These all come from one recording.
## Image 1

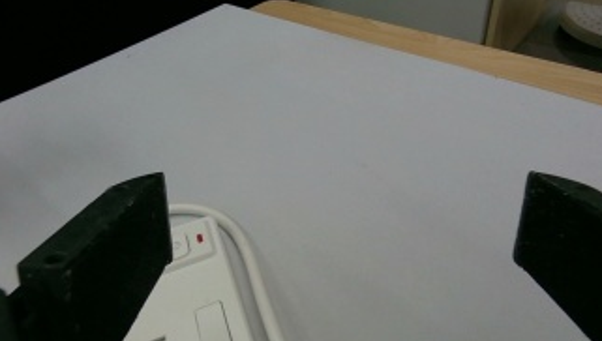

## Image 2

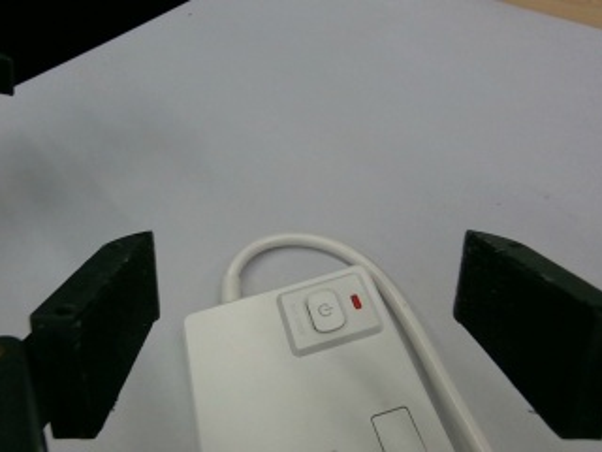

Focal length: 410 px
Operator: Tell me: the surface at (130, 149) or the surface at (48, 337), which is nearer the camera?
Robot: The surface at (48, 337)
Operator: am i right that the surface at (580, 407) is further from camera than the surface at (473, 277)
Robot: No
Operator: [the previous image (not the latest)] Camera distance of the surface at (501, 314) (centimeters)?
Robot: Approx. 20.8cm
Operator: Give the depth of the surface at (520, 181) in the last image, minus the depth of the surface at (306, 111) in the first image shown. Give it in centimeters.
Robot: -12.6cm
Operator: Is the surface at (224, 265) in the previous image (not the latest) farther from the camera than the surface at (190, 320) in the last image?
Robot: Yes
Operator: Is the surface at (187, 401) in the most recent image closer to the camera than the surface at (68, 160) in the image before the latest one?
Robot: Yes
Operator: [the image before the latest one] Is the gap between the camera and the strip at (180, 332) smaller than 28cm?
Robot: Yes
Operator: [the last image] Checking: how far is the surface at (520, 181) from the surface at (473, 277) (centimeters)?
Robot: Approx. 16.5cm
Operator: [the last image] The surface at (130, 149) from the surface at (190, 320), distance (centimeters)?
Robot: Approx. 15.7cm
